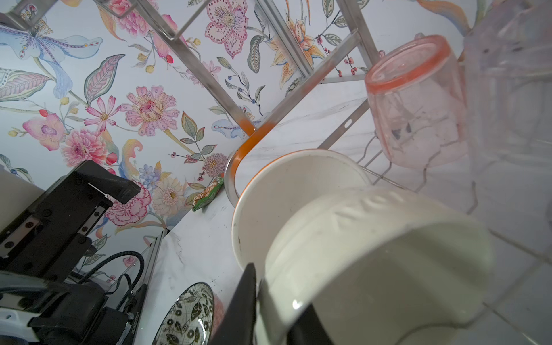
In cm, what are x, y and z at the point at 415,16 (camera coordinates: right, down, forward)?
(24.9, -23.2, 32.6)

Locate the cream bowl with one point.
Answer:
(373, 254)

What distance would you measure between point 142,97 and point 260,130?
544 mm

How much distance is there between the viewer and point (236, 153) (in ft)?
0.693

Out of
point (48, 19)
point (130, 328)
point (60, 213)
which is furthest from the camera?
point (48, 19)

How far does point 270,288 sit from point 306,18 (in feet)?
2.063

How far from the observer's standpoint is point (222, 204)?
516 mm

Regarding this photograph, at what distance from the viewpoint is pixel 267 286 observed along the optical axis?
0.077 m

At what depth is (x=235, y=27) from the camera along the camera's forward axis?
60.0 centimetres

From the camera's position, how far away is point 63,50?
497 mm

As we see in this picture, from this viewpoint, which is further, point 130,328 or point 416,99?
point 130,328

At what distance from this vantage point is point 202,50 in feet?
1.939

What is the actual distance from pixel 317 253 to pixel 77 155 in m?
0.771

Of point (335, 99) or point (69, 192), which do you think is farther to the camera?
point (335, 99)

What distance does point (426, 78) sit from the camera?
130 millimetres

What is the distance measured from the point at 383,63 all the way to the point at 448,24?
0.851ft

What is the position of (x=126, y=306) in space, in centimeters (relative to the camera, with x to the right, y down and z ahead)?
(-32.0, 30.3, 43.6)

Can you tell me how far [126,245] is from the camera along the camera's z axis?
687 mm
